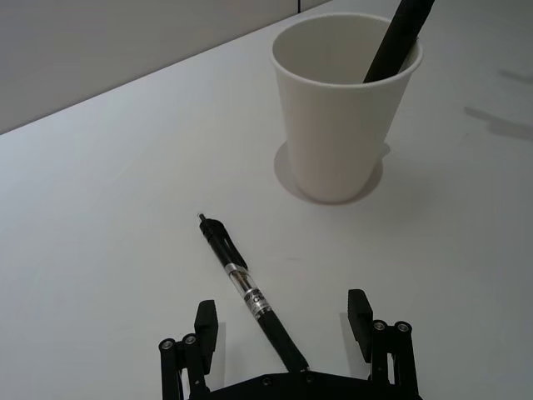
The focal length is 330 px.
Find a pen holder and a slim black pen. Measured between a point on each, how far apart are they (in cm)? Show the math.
Pen holder: pixel (346, 125), depth ≈ 20.0 cm
Slim black pen: pixel (251, 292), depth ≈ 21.8 cm
Difference across the image ≈ 12.2 cm
Depth difference = 21.8 - 20.0 = 1.8 cm
Total distance = √(difference across the image² + depth difference²) = √(12.2² + 1.8²) = 12.3 cm
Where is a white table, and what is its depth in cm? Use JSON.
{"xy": [101, 209], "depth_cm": 27.2}
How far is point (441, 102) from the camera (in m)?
0.374
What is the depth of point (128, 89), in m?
0.380
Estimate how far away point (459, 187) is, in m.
0.294
